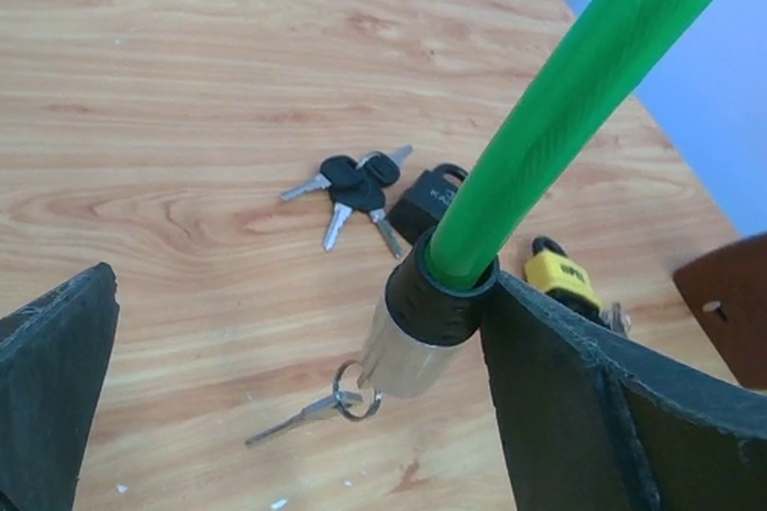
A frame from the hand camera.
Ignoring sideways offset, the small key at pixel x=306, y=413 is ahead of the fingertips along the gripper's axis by 39mm.
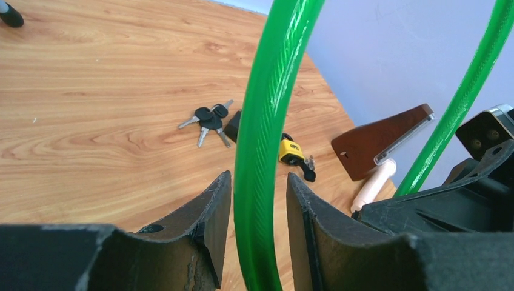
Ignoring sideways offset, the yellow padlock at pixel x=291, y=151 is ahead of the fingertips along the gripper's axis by 207mm.
